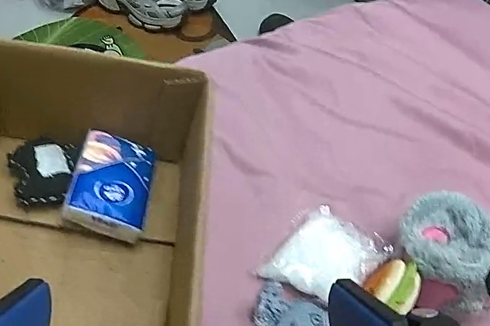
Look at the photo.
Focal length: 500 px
[request] Is the blue tissue pack less wide than 21 mm?
[A] Yes
[B] No
[reply] [B]
[request] Which horizontal direction should the blue tissue pack be moved so that it is in the centre of the image, not off to one side?
[A] left
[B] right
[reply] [B]
